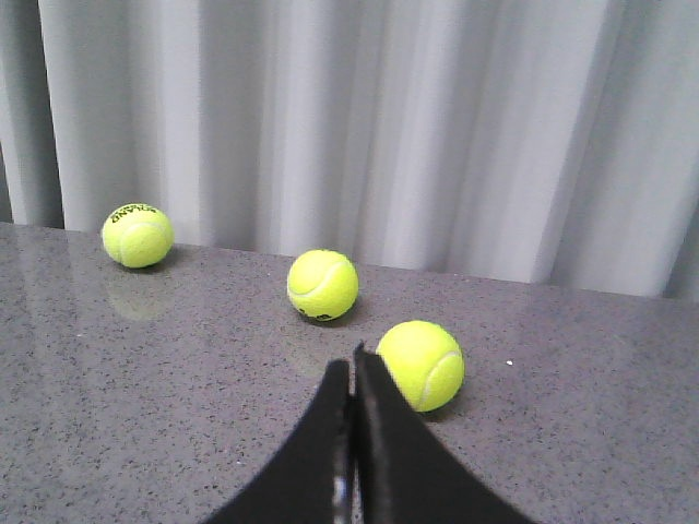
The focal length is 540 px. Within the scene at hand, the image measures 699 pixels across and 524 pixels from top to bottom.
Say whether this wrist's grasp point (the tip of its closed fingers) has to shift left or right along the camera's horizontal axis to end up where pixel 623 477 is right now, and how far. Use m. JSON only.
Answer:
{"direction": "right", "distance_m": 0.186}

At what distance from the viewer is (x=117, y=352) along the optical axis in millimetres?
441

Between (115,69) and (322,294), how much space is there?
0.355m

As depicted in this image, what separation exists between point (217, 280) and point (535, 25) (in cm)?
42.4

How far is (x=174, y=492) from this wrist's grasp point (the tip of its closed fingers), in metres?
0.258

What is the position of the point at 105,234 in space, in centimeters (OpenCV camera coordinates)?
(-24.2, -1.5, 54.5)

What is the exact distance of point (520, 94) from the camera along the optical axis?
1.942 ft

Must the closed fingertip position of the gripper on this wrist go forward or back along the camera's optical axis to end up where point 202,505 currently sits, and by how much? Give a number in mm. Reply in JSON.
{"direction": "forward", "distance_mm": 200}

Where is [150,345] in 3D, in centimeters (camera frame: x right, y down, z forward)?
(-16.4, 8.0, 45.3)

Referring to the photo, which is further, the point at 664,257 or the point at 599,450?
the point at 664,257

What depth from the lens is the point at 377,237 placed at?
0.664 meters

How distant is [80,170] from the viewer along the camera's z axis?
24.52 inches

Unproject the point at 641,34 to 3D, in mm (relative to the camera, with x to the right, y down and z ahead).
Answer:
(310, -226, 569)

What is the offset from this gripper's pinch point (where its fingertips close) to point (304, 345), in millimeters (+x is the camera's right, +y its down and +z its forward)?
(-40, 53, 357)

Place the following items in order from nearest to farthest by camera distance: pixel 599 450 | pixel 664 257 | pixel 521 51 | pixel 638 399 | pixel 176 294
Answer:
pixel 599 450 < pixel 638 399 < pixel 176 294 < pixel 521 51 < pixel 664 257

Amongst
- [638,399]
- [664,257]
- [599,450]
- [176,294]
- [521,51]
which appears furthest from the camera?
[664,257]

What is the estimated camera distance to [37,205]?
2.137 feet

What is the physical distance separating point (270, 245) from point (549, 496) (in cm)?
43.0

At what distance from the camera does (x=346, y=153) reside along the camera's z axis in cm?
62.1

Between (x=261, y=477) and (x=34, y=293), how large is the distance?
1.711ft

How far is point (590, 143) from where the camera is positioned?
0.619 m

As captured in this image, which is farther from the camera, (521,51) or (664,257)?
(664,257)

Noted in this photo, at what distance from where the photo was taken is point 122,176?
651 millimetres

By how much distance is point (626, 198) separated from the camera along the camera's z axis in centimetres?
62.8

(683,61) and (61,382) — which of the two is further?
(683,61)

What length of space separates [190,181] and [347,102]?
0.199 metres

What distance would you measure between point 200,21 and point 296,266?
0.265 meters
